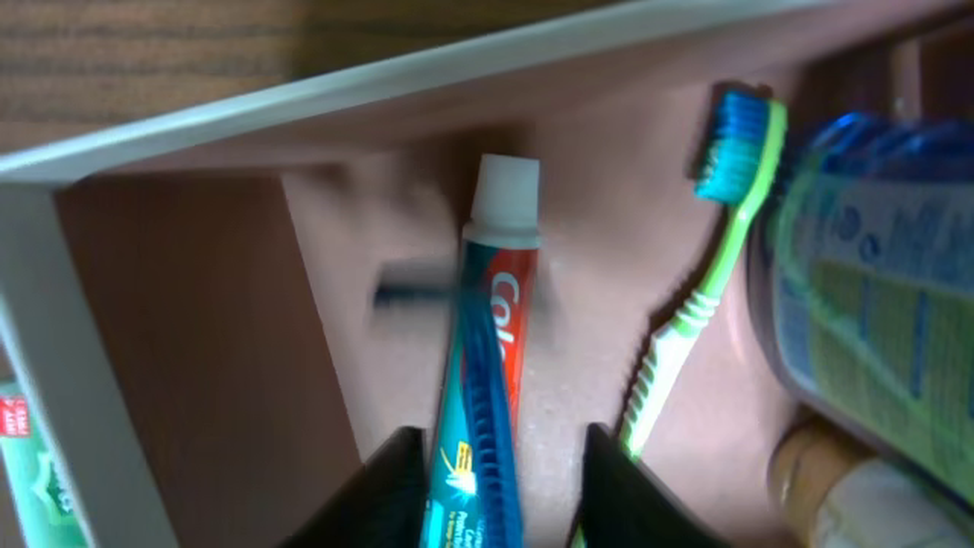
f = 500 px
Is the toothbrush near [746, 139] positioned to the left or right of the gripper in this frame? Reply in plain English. To center on the toothbrush near [746, 139], the arm must translate right.
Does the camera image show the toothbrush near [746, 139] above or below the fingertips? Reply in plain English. In the camera image, the toothbrush near [746, 139] is above the fingertips.
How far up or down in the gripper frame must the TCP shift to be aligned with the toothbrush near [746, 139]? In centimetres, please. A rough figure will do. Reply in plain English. In the gripper frame, the vertical correction needed to align with the toothbrush near [746, 139] is 5 centimetres up.
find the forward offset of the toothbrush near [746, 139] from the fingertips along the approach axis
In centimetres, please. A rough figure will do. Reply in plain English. The forward distance from the fingertips along the gripper's pointing direction to the toothbrush near [746, 139] is 7 centimetres.
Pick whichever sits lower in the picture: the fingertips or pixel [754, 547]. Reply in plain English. Pixel [754, 547] is lower in the picture.
